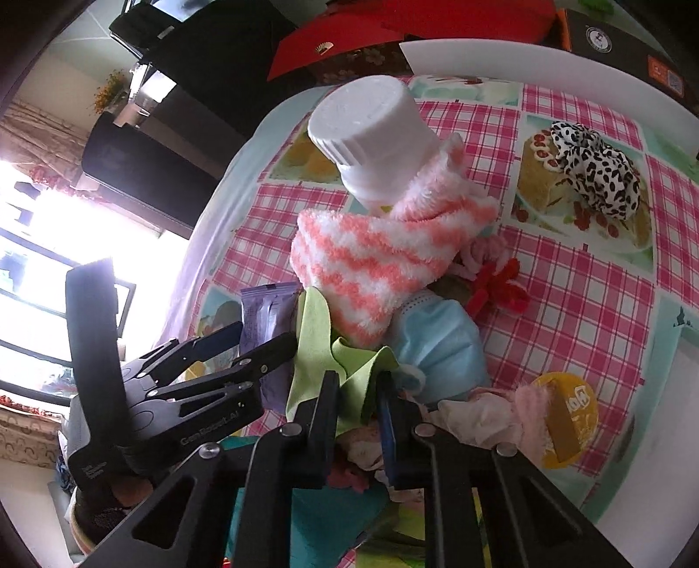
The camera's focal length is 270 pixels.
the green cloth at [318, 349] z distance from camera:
6 in
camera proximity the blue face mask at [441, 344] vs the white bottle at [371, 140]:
The white bottle
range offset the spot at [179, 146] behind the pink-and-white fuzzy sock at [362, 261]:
17 in
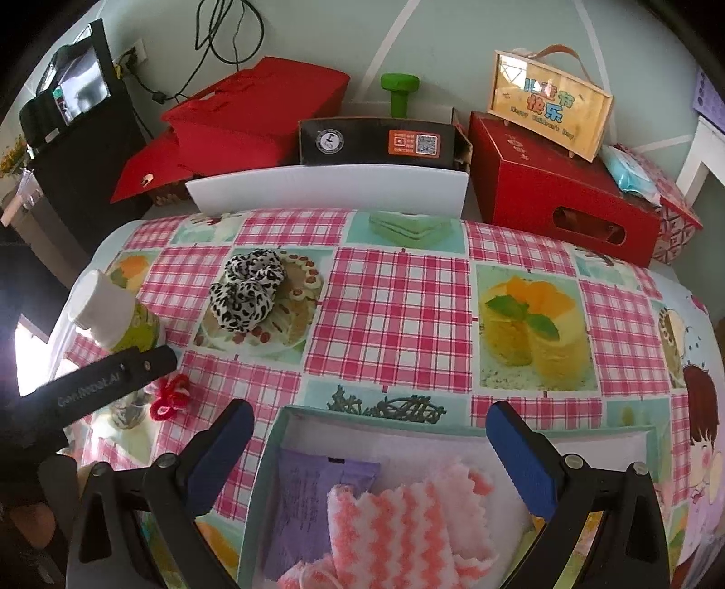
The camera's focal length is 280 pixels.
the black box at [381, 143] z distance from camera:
10 in
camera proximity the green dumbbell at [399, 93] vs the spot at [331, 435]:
The spot at [331, 435]
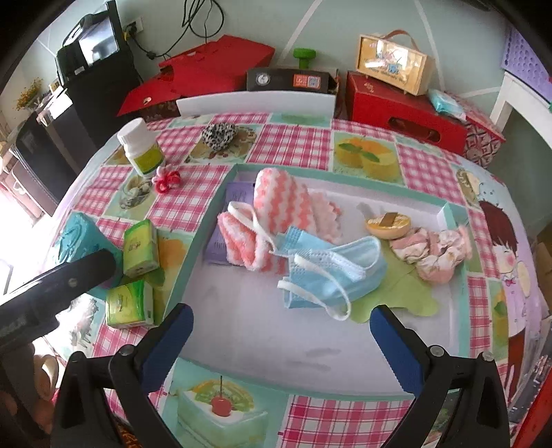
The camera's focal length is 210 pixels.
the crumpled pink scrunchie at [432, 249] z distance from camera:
7 in
